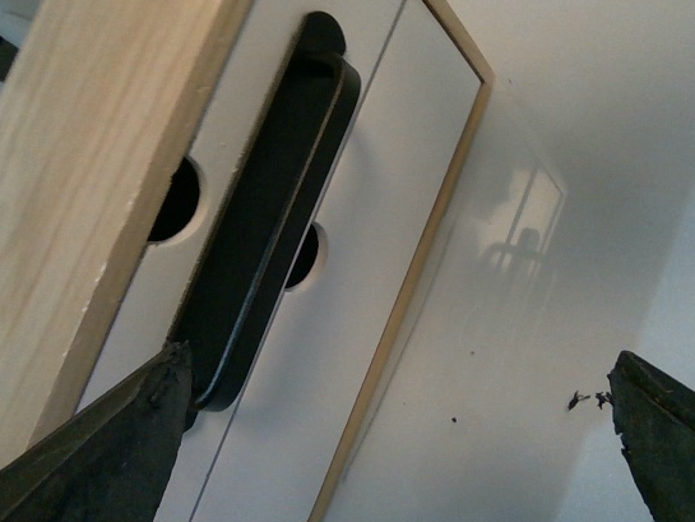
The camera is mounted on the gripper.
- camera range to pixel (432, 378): 335 mm
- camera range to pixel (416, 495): 320 mm
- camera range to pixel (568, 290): 301 mm
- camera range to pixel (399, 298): 348 mm
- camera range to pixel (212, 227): 218 mm
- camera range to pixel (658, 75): 304 mm
